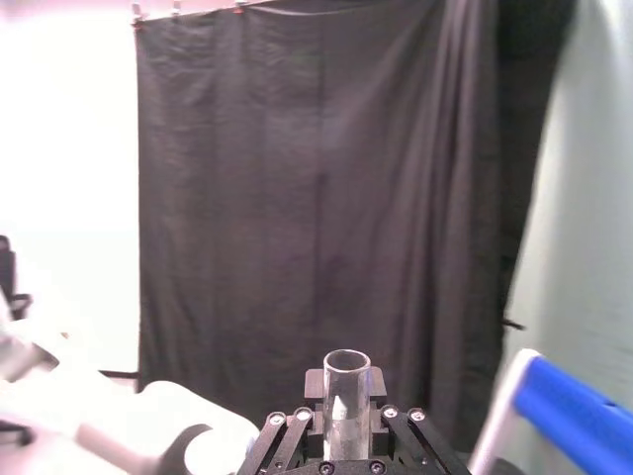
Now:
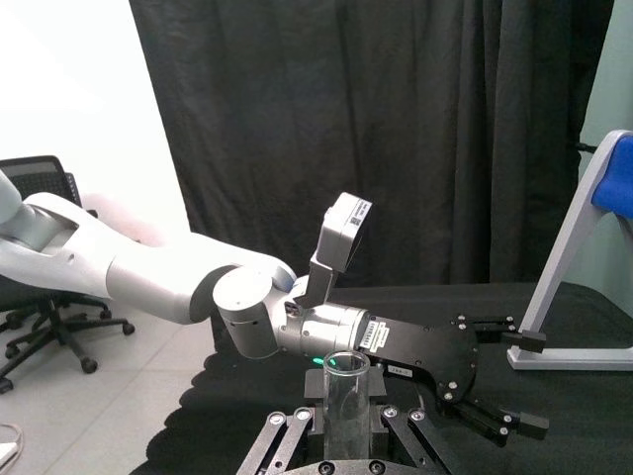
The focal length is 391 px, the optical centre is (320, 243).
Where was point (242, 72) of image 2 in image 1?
[225, 205]
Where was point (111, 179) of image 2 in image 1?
[61, 266]
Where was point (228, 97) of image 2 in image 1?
[207, 223]
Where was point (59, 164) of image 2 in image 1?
[8, 243]
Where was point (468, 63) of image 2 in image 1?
[420, 241]
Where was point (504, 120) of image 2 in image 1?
[448, 298]
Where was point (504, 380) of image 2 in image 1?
out of view
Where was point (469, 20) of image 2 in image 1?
[423, 207]
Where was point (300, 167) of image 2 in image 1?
[261, 297]
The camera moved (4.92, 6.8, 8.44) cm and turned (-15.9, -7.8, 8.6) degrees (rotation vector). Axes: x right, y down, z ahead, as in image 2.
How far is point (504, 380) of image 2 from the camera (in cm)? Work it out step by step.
Same point in image 1: out of view, so can't triangulate
Depth by eye: about 45.6 cm
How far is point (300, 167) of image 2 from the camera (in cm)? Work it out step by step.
Same point in image 1: (261, 297)
Lens distortion: small
With the camera's turn undone = (261, 297) rotated by (15.9, 7.8, -8.6) degrees = (315, 192)
Shift in y = 192 - 167 = 25 px
Pixels from centre = 192 - 243 = -51 px
Depth = (focal length * move down - pixels from centre * move ahead) / shift = (391 * 6.8 - (-51) * 8.44) / 25 = (2658.8 - (-430.44)) / 25 = 3089.24 / 25 = 123.6 cm
